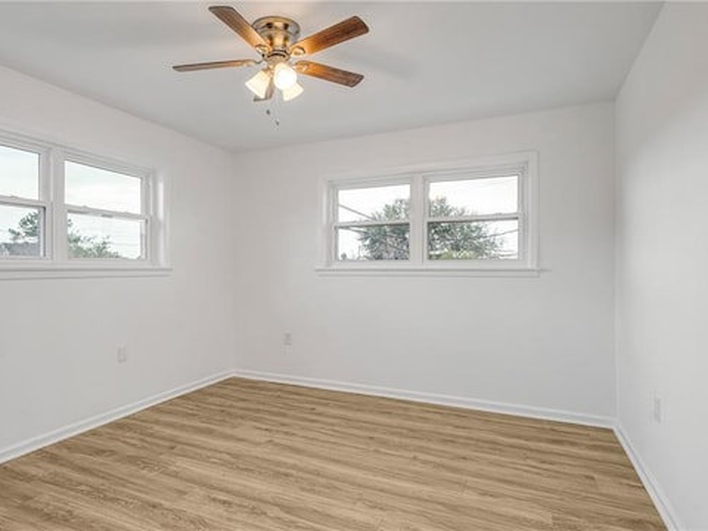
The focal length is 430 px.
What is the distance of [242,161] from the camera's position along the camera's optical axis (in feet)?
15.1

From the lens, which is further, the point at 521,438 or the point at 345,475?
the point at 521,438

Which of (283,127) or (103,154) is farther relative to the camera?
(283,127)

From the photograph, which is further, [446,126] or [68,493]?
[446,126]

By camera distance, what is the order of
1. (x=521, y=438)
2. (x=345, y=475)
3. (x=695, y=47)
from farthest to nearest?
1. (x=521, y=438)
2. (x=345, y=475)
3. (x=695, y=47)

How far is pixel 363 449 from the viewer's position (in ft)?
9.30

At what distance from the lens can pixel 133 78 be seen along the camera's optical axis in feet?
8.97

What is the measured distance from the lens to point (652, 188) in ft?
7.97

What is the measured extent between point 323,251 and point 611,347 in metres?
2.50

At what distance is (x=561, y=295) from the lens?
11.6 feet

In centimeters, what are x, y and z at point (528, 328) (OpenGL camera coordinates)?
(139, -50, -362)

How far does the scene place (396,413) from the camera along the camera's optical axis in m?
3.56

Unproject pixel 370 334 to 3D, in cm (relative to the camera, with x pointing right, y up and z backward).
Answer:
(14, -65, -409)

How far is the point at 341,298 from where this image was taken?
13.8 feet

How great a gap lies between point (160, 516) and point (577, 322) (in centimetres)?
312

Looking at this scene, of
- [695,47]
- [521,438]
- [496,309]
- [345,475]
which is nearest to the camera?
[695,47]

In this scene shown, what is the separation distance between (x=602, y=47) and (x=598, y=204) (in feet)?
4.06

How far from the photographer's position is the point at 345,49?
8.07 feet

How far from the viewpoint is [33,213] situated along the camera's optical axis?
2797 millimetres

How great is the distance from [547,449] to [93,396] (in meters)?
3.22

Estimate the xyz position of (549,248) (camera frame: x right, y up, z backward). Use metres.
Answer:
(1.53, 0.13, -3.57)

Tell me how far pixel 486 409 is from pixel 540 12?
288 cm

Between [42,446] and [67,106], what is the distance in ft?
7.62
